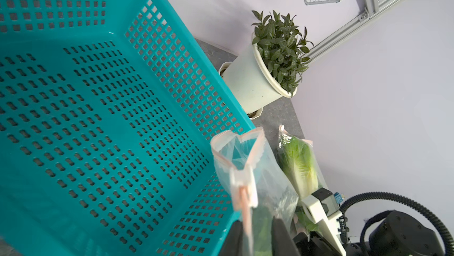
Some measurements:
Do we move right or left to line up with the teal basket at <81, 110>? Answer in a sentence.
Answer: To bring the tool in line with the teal basket at <81, 110>, nudge it left.
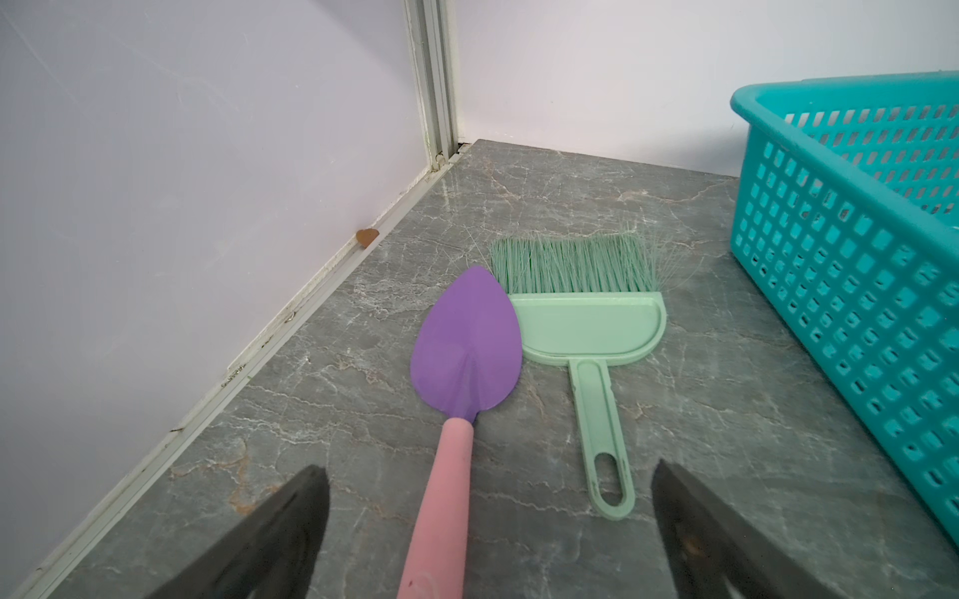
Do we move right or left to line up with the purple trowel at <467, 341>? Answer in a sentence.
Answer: To bring the tool in line with the purple trowel at <467, 341>, nudge it left.
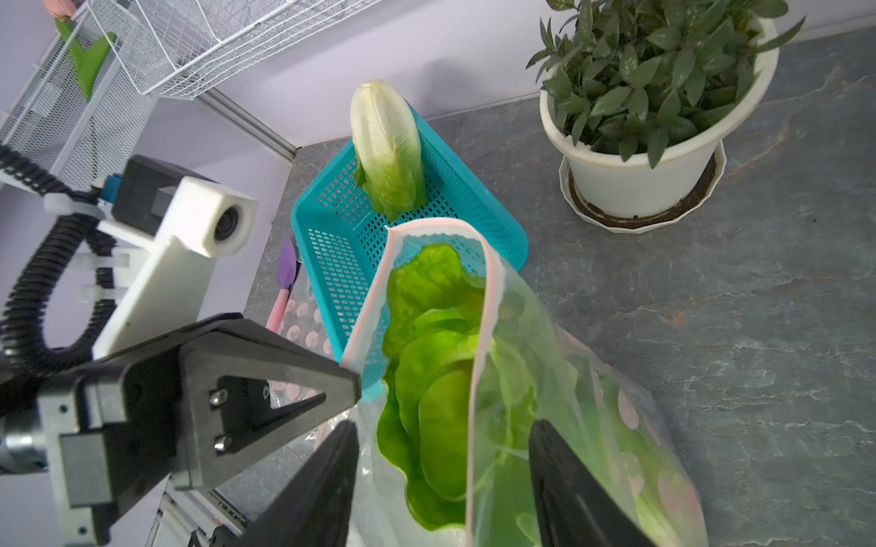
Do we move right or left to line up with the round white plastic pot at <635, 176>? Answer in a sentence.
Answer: To bring the tool in line with the round white plastic pot at <635, 176>, nudge it right.
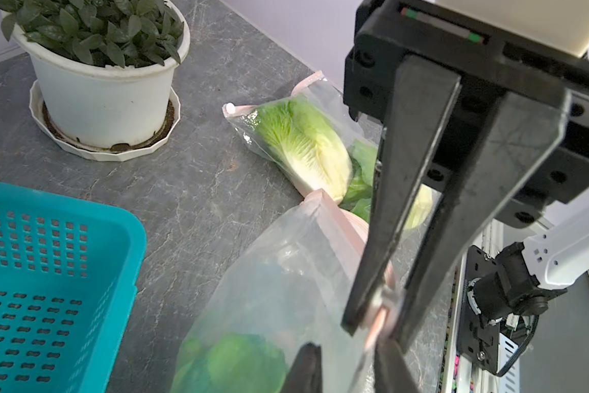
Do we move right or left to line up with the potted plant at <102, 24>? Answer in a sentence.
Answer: To bring the tool in line with the potted plant at <102, 24>, nudge it left.
